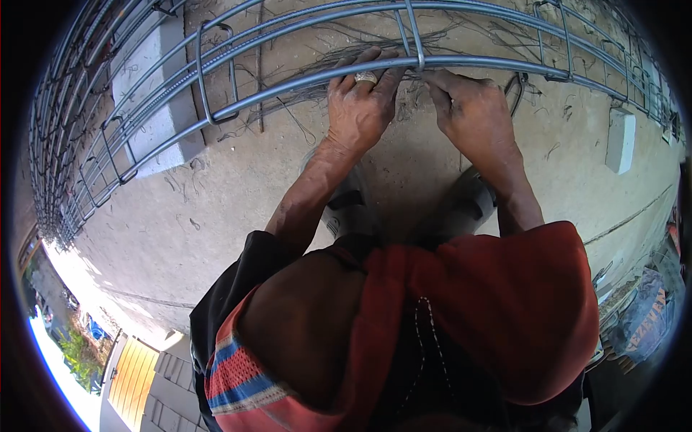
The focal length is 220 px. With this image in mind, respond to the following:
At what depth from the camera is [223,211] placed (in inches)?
17.99

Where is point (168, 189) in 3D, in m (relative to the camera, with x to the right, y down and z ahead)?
(-0.468, -0.062, 0.410)

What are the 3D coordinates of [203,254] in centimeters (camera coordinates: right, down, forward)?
(-44.7, 11.9, 54.1)

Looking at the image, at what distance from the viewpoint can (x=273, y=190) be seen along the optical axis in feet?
1.401

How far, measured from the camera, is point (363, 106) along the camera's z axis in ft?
0.650

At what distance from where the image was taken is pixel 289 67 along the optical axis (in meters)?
0.292

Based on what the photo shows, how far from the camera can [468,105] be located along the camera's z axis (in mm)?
151

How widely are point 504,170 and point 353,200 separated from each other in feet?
0.847

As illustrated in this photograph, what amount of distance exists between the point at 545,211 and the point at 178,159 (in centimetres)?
86.2

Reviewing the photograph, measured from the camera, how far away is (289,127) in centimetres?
35.3

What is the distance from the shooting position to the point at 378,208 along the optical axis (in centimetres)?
44.7

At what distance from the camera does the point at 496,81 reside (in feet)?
0.944

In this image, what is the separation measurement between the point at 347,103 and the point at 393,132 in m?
0.176

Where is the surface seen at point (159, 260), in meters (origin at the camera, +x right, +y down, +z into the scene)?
(-0.732, 0.173, 0.579)

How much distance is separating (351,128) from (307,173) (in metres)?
0.081

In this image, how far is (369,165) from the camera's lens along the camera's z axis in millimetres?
399
